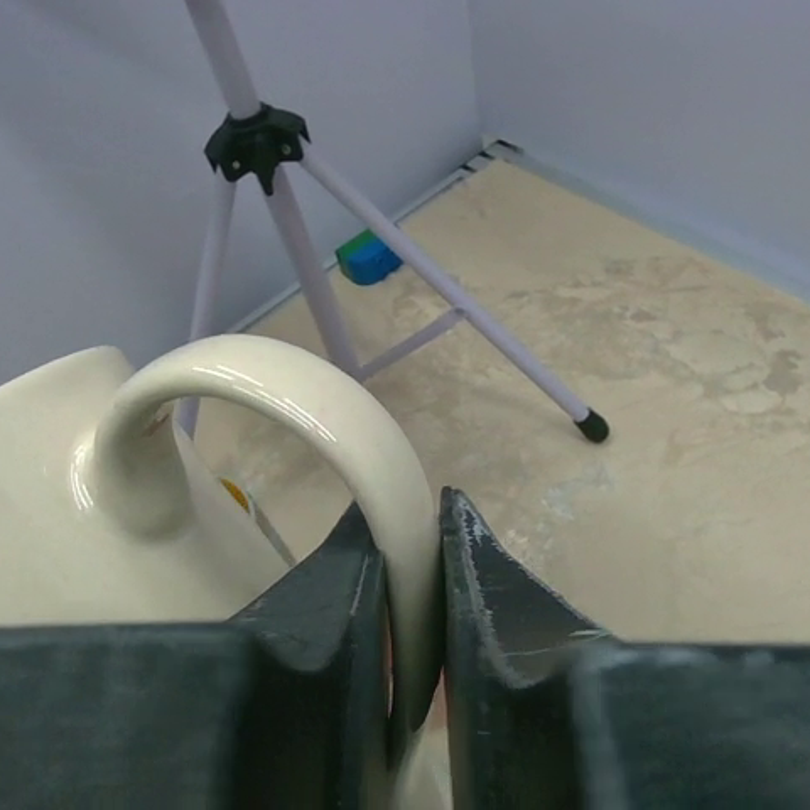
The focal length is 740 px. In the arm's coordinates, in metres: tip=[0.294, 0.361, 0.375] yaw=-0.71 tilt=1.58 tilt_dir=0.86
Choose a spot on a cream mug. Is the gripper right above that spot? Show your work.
Cream mug: at (44, 515)
Going straight down, the gripper lands at: (414, 544)
Offset right in the image ≈ -0.053 m
Offset up in the image ≈ -0.014 m (as if seen from straight overhead; perspective puts the point's pixel above the landing spot)
Image right, in the arm's axes = (cos(yaw), sin(yaw)) = (cos(-0.71), sin(-0.71)) = (0.758, -0.652)
Image up, in the arm's axes = (-sin(yaw), cos(yaw)) = (0.652, 0.758)
Move = offset right × image right + offset up × image up = -0.053 × (0.758, -0.652) + (-0.014) × (0.652, 0.758) = (-0.049, 0.024) m
Target = tip + move = (0.294, 0.361) + (-0.049, 0.024) = (0.245, 0.385) m
Length of the move = √((-0.049)² + 0.024²) = 0.055 m
Lined up (within 0.02 m)? 0.055 ≥ 0.02, so no
